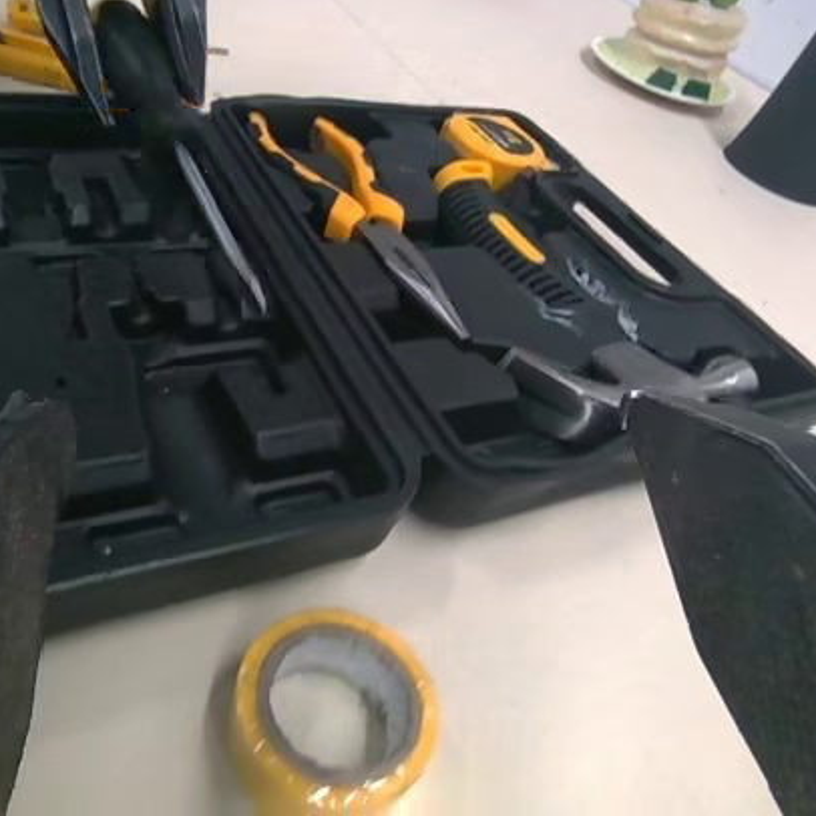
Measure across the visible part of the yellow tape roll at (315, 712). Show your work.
Actual size ~ 4.6 cm
Edge pixels: (234, 712), (437, 712)
Size in the image = 437 - 234 = 203 px
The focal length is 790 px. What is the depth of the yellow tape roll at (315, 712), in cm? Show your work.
Distance = focal length * actual size / size in the image = 790 * 4.6 / 203 = 17.9 cm
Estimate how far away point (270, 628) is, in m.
0.185
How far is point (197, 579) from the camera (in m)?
0.190
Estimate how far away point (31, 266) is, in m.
0.258
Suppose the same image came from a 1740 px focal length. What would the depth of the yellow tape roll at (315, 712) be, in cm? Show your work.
Distance = focal length * actual size / size in the image = 1740 * 4.6 / 203 = 39.4 cm
